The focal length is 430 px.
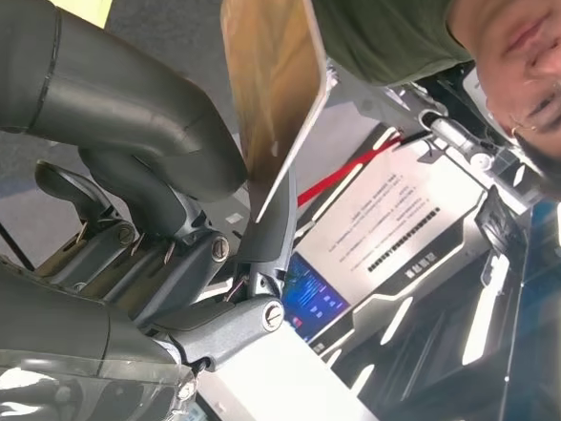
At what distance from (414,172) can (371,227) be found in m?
0.993

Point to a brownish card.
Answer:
(274, 79)

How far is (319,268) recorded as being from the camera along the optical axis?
577.9 centimetres

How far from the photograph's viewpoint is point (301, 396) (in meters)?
3.703

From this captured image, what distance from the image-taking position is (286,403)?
357.4 cm

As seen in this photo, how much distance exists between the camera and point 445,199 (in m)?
5.898

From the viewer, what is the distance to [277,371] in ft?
12.366

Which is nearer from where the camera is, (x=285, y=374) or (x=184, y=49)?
(x=184, y=49)

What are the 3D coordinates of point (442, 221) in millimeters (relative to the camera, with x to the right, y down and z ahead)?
(2123, 142, 5817)

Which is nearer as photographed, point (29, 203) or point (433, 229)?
point (29, 203)

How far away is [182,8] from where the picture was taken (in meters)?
1.931

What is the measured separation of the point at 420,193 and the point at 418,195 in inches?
1.53

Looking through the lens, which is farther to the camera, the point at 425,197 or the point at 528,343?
the point at 425,197

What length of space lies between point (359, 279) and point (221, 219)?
175.68 inches

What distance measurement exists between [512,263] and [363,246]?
1.774 m

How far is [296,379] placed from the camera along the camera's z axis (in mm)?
3808

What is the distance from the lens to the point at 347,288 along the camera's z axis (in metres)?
5.677

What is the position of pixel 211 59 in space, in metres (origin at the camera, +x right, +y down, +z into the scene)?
(-0.393, -0.849, 2.373)
